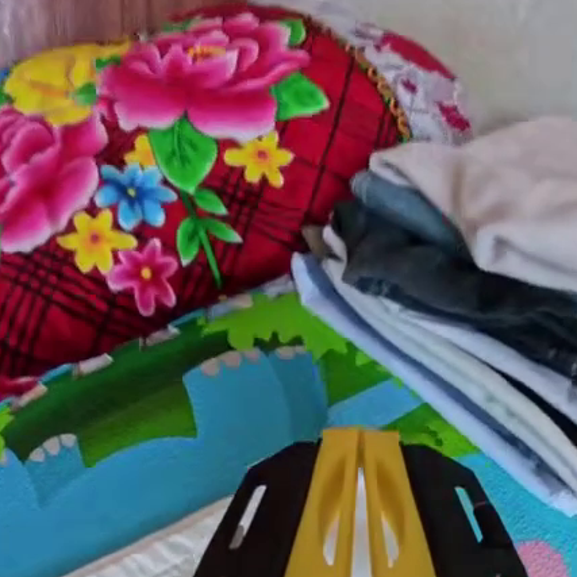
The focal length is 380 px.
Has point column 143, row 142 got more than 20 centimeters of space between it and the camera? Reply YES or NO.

YES.

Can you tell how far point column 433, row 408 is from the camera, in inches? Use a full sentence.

In this image, the depth of point column 433, row 408 is roughly 15.3 inches.

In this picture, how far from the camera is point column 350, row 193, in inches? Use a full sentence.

Looking through the camera, point column 350, row 193 is about 22.0 inches away.

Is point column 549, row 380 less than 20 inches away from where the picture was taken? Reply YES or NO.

YES.

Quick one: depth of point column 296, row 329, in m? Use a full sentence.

From the viewpoint of this photo, point column 296, row 329 is 0.502 meters away.

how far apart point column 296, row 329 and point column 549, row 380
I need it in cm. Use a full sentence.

Point column 549, row 380 lies at a distance from point column 296, row 329 of about 31.4 centimeters.

